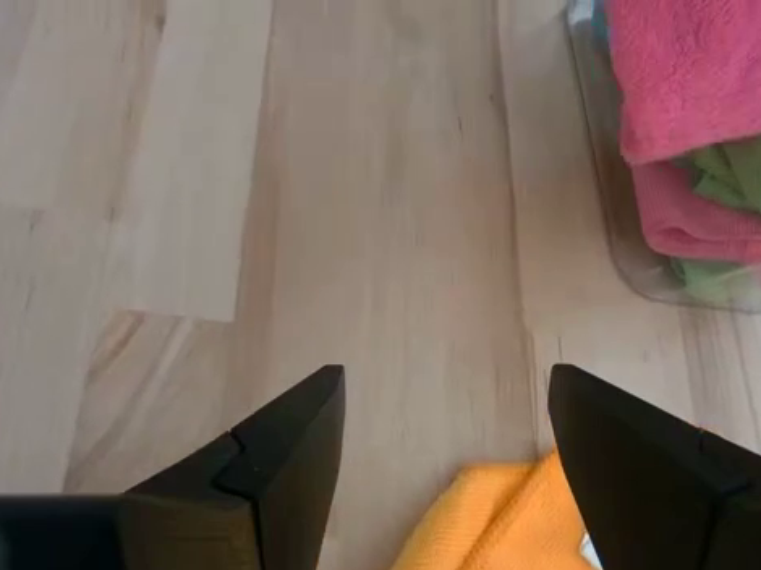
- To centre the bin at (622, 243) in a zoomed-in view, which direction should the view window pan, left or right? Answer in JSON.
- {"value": "right"}
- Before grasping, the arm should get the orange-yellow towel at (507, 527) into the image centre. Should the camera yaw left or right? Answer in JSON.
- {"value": "right"}
